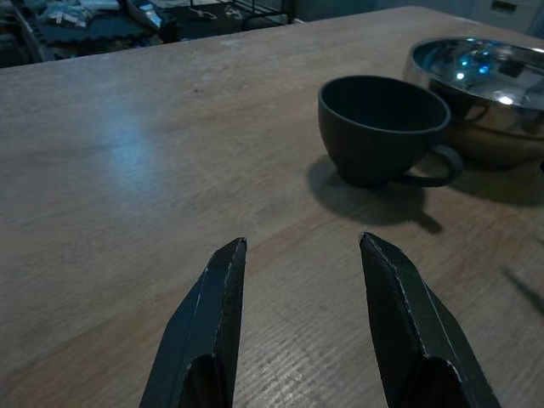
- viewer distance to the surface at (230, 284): 82 mm
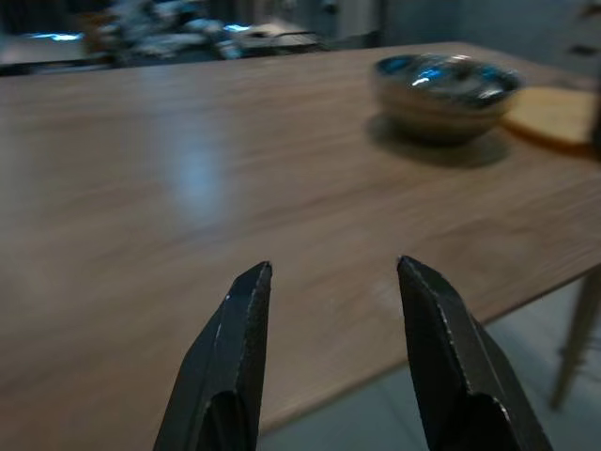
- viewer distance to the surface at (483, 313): 207 mm
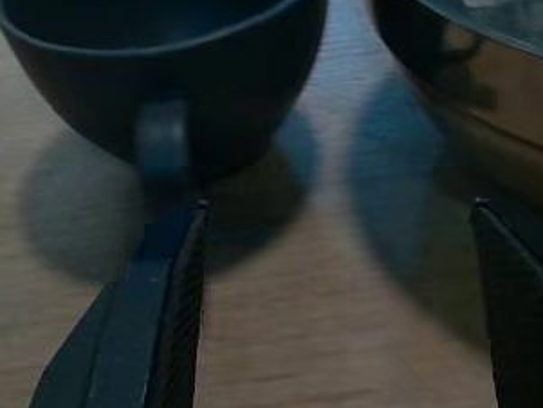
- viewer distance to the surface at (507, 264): 94 mm
